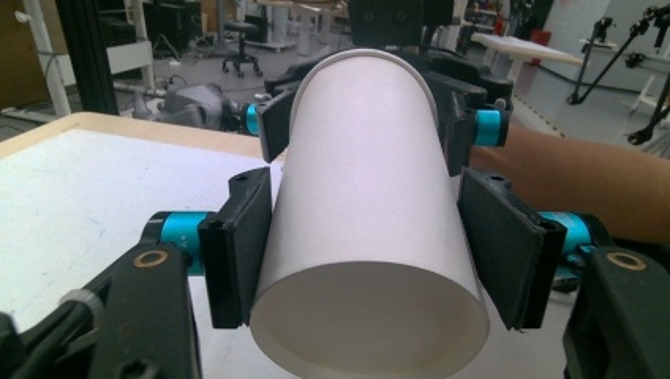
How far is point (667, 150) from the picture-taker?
1.478 meters

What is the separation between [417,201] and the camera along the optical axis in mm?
85

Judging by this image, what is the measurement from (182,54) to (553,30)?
482.9 cm

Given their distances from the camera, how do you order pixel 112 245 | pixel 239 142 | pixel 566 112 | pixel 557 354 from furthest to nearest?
pixel 566 112
pixel 239 142
pixel 112 245
pixel 557 354

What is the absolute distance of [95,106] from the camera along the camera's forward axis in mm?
1201

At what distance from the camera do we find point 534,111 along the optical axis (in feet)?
11.487

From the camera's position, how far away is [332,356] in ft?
0.294

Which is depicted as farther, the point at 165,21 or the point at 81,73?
the point at 165,21

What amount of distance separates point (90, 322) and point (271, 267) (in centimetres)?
3.6

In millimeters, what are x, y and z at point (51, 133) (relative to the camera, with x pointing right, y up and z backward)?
(-436, 85, -522)

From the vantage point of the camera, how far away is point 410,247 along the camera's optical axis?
0.241 feet

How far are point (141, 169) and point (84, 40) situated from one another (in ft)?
3.184

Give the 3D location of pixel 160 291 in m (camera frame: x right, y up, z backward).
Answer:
(-0.030, -0.018, -0.059)

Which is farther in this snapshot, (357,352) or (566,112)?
(566,112)

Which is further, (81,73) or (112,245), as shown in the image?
(81,73)

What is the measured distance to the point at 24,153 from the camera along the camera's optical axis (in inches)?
17.40

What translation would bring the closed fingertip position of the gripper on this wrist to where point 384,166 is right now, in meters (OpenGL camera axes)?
(0.003, 0.008, 0.020)

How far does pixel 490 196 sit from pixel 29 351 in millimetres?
99

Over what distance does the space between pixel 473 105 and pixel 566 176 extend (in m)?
0.168

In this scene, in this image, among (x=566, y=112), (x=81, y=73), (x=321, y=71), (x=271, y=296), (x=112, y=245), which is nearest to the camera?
(x=271, y=296)

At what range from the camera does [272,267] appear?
0.260ft

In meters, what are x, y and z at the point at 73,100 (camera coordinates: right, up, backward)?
(-1.618, 0.549, -2.100)

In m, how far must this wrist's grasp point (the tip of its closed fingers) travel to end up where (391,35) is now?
0.175

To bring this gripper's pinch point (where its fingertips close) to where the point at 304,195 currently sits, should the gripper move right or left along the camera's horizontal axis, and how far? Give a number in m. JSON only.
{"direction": "left", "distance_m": 0.018}

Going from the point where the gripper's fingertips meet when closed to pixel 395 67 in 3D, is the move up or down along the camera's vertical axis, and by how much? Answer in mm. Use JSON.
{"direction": "up", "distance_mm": 60}

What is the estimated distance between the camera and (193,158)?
1.602 ft

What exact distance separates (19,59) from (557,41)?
5.623m
